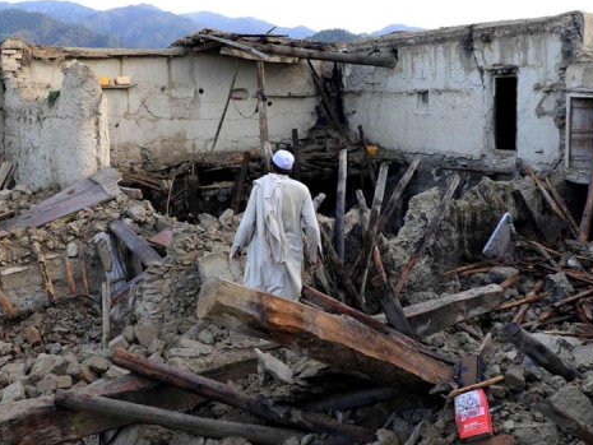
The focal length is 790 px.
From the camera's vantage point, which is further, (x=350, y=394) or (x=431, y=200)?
(x=431, y=200)

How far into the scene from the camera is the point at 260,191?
19.8ft

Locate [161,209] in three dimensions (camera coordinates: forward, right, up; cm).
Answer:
(1414, -241, 23)

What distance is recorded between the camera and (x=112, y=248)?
9.85 meters

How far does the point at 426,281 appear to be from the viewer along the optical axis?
8783 millimetres

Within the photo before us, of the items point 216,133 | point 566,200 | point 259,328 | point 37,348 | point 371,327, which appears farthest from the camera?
point 216,133

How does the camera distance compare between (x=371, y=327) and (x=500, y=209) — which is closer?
(x=371, y=327)

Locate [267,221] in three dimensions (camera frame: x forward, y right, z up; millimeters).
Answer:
(5992, -221, 10)

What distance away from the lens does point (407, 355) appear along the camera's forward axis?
4.97 metres

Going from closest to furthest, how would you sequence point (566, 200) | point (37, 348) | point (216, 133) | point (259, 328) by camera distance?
point (259, 328), point (37, 348), point (566, 200), point (216, 133)

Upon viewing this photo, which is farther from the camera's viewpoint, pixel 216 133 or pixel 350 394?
pixel 216 133

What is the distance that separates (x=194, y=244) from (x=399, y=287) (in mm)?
2198

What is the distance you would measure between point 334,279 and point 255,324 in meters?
3.21

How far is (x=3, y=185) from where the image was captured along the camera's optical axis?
13208 millimetres

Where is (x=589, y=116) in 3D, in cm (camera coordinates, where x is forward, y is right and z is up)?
(1253, 463, 167)

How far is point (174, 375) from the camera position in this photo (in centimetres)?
512

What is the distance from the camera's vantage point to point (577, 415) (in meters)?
4.44

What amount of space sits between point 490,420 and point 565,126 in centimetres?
934

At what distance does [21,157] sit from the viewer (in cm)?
1312

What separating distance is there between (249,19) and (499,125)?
57691mm

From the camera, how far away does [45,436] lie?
16.0 feet

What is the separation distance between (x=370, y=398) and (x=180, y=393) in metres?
1.27

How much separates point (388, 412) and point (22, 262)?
616 centimetres
